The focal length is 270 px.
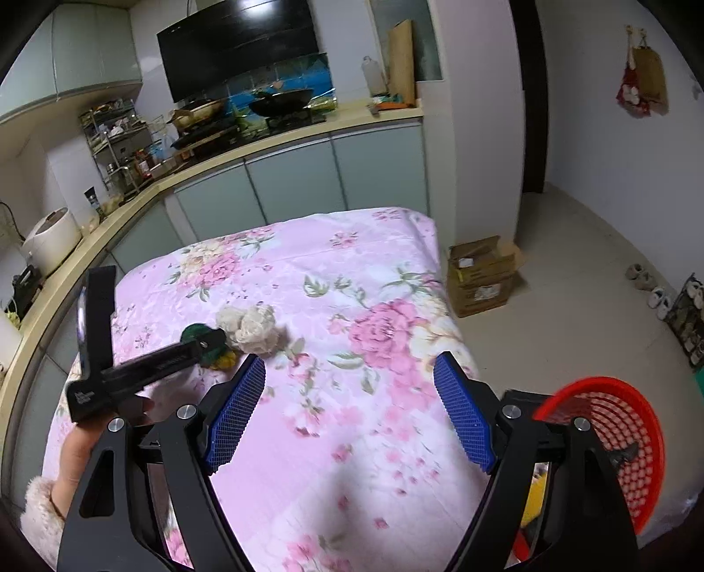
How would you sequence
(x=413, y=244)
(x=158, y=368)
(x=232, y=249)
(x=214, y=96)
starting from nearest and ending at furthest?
(x=158, y=368)
(x=413, y=244)
(x=232, y=249)
(x=214, y=96)

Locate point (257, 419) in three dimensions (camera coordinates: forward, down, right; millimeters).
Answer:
(215, 118, -83)

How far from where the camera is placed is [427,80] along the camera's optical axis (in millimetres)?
738

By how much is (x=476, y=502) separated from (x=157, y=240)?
4.086ft

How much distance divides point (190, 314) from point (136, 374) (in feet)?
0.708

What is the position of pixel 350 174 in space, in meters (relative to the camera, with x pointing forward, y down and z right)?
(1.057, -0.474, 0.003)

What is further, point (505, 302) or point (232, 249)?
point (505, 302)

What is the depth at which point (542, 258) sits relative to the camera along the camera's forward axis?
4.020 ft

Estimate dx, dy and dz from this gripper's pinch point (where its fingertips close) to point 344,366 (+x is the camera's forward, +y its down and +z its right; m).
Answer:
(0.106, 0.033, -0.006)

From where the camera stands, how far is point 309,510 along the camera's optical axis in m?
0.148

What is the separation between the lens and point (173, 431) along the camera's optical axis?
6.1 cm

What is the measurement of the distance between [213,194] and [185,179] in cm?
15.2

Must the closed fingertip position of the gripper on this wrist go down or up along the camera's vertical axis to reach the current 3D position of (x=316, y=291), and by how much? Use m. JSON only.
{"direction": "up", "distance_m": 0.034}

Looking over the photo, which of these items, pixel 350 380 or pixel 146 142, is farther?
pixel 146 142

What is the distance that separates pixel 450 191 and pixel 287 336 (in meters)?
0.886

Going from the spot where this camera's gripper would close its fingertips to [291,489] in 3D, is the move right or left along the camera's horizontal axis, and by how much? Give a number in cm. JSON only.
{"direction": "left", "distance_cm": 4.5}

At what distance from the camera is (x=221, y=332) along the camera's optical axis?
248 millimetres

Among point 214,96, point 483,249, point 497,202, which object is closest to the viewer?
point 497,202

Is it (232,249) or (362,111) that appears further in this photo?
(362,111)

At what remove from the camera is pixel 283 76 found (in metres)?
1.128

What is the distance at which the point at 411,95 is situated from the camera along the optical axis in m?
0.869

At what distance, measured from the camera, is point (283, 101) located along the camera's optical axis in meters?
0.945

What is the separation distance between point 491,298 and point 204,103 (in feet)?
5.218

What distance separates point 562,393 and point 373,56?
167.3 cm

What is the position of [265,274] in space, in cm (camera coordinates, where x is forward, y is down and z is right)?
(36.5, -2.0, -11.8)

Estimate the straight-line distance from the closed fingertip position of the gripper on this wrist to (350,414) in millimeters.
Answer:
98

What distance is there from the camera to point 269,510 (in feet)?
0.490
